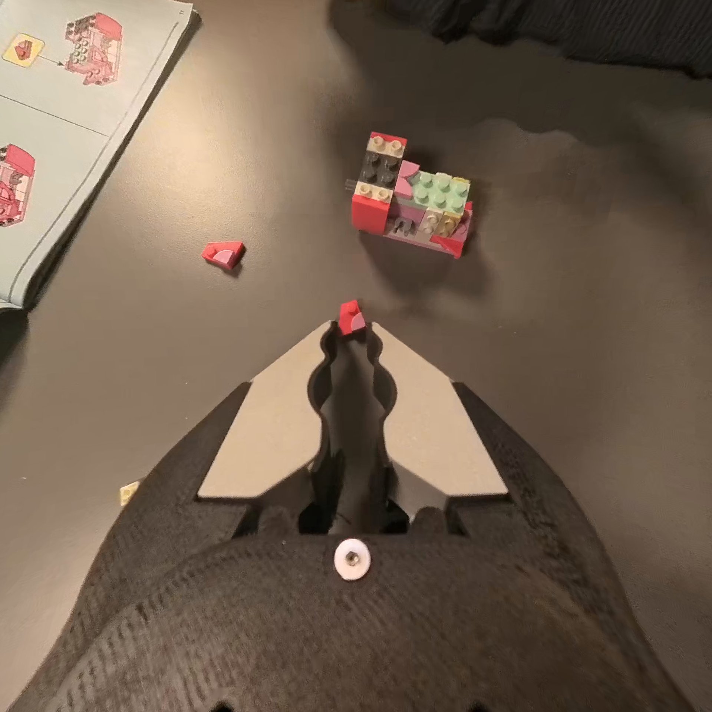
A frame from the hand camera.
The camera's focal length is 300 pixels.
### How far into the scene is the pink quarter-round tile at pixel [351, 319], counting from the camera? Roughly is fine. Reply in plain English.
The pink quarter-round tile at pixel [351, 319] lies at roughly 151 mm from the camera.

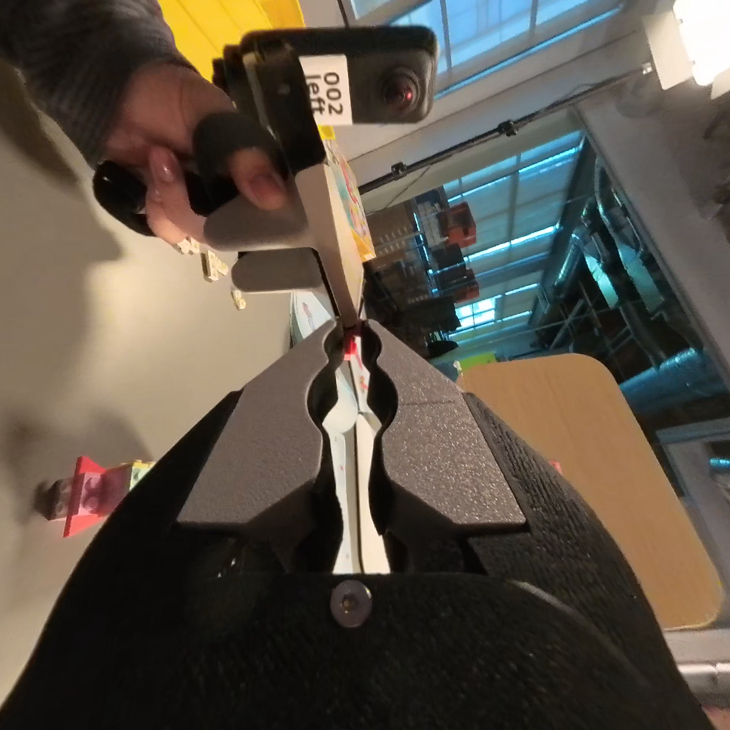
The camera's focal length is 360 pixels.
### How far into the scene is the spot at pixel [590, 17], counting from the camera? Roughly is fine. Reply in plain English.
The spot at pixel [590, 17] lies at roughly 2856 mm from the camera.

